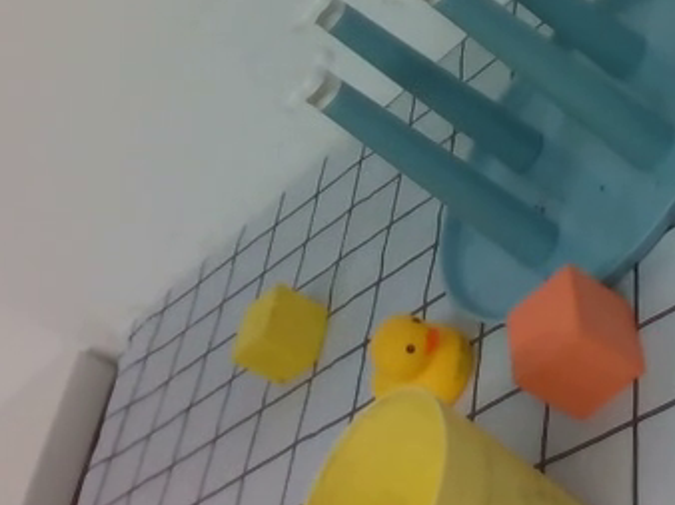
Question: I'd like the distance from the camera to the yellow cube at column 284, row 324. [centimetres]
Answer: 64.1

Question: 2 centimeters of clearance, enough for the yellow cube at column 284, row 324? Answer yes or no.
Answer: no

